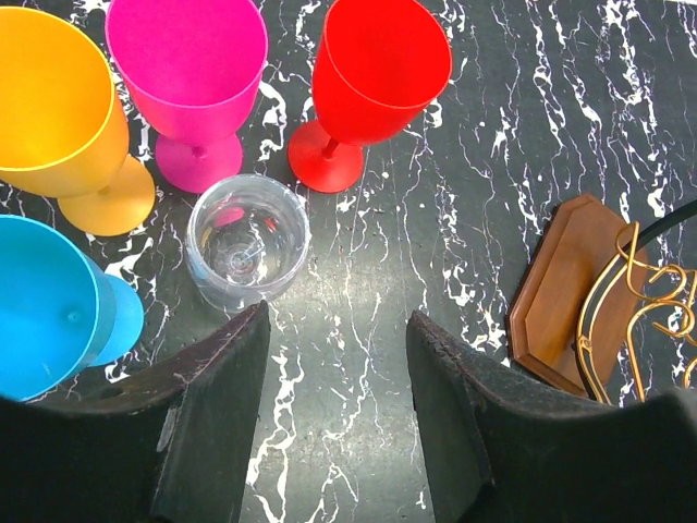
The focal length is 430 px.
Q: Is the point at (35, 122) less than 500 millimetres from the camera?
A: yes
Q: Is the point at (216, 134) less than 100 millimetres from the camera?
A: no
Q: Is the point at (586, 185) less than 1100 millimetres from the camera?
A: yes
